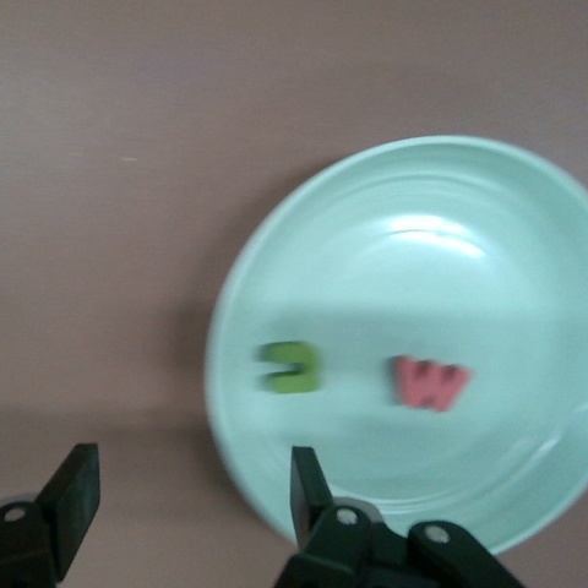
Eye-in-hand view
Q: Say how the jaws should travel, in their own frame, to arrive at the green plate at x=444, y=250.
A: 11.4 centimetres to the right, 7.4 centimetres up and 6.9 centimetres forward
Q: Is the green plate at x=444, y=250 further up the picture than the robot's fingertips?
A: yep
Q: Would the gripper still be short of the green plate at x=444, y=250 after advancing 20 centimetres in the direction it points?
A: nope
